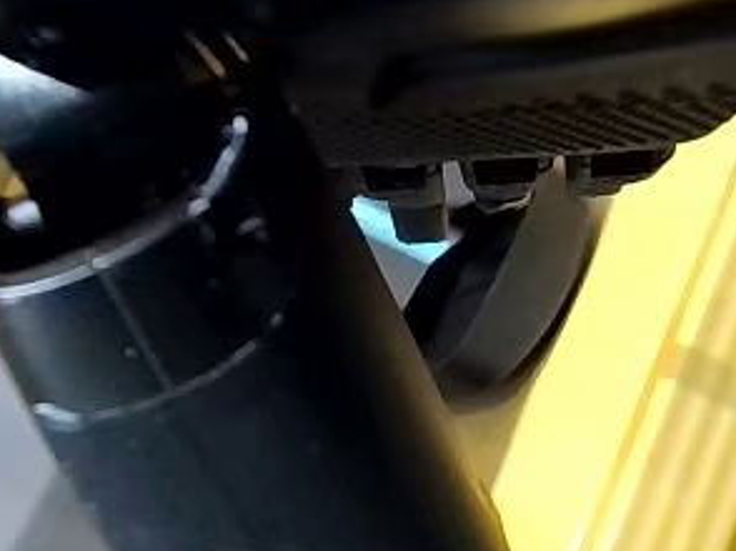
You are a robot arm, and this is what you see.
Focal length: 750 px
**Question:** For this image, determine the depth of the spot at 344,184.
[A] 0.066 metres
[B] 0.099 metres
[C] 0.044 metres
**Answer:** [B]

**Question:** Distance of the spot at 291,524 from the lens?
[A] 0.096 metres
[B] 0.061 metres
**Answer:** [B]

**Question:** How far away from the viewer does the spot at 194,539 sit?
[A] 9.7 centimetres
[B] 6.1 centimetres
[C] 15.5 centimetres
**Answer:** [B]

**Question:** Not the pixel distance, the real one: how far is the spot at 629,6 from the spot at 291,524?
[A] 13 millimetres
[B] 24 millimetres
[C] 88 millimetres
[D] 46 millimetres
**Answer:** [D]

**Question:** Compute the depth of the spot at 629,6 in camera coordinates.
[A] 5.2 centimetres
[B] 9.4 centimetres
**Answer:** [A]

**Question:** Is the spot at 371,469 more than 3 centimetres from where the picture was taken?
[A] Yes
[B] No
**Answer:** [A]

